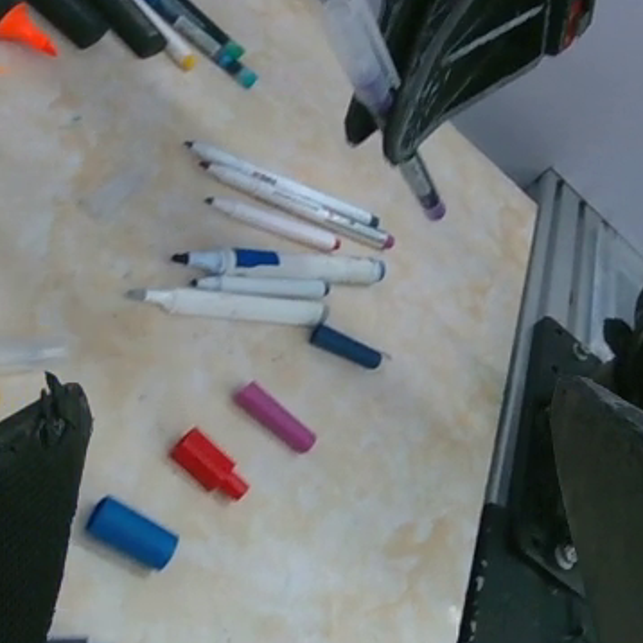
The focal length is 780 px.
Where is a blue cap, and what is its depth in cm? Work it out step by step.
Location: (119, 528)
Edges: (92, 511), (172, 555)
Span in the image = √((172 − 92)² + (555 − 511)²) = 91 px
Actual span ≈ 3.3 cm
Distance = focal length × actual span ÷ span in the image = 780 × 3.3 ÷ 91 = 28.3 cm
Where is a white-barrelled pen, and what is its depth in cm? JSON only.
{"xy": [230, 306], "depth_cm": 37.2}
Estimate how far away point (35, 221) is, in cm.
33.7
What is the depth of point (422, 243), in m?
0.52
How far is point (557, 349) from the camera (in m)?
0.54
